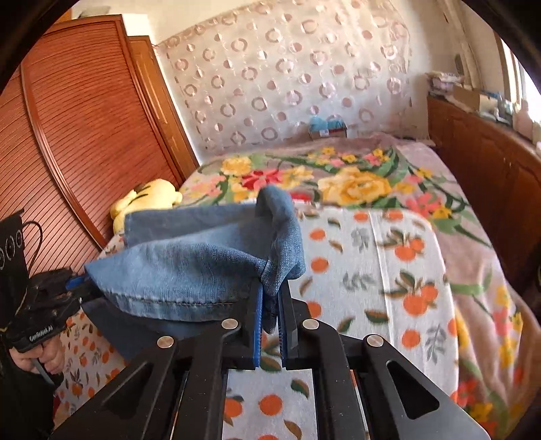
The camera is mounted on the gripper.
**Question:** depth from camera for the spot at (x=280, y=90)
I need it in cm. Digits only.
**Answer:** 151.8

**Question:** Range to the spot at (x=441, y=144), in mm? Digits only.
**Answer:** 1172

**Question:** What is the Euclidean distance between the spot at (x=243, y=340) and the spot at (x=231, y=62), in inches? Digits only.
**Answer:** 80.0

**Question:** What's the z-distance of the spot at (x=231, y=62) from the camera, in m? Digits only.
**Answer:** 1.390

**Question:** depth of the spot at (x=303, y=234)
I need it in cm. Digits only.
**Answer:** 27.0

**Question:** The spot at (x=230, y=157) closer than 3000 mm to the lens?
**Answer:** yep

